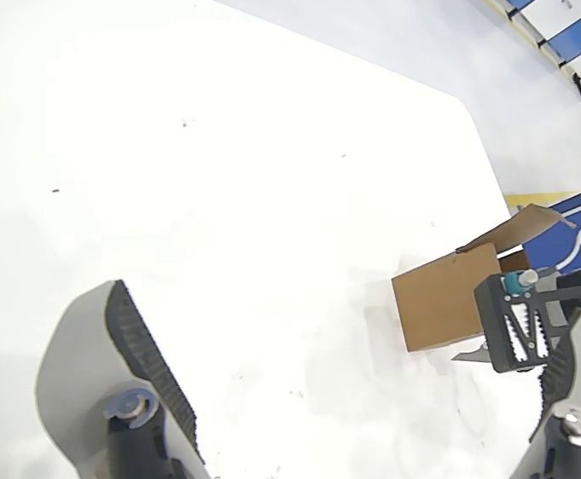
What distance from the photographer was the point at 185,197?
31.0 centimetres

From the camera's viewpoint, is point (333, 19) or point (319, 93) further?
point (333, 19)

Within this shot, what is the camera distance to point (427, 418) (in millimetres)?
373

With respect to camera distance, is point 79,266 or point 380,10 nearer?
point 79,266

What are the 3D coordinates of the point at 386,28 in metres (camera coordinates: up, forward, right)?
(1.249, 2.519, 0.571)

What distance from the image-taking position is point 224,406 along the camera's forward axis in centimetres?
26.0

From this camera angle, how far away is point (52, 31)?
0.984 feet

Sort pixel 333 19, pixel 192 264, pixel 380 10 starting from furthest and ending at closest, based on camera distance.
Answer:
pixel 380 10, pixel 333 19, pixel 192 264

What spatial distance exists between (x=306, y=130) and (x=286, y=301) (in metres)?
0.189

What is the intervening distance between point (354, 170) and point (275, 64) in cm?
13.0

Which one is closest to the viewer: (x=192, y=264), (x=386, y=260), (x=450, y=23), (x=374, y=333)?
(x=192, y=264)

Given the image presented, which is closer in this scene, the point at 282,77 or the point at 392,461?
the point at 392,461

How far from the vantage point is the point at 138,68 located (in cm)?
33.1

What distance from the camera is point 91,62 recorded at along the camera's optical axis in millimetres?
309

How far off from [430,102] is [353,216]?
1.145 ft

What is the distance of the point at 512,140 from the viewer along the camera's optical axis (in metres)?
3.312

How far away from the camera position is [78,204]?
26.3 cm

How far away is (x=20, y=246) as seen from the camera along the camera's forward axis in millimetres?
234

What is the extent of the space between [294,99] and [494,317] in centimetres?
29.6

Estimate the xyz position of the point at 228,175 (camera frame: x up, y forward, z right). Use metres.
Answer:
(0.050, 0.342, -0.048)

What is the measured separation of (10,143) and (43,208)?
0.040m

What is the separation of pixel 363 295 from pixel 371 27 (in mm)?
2392

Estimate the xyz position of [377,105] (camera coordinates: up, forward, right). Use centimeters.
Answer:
(17.4, 54.6, 11.3)
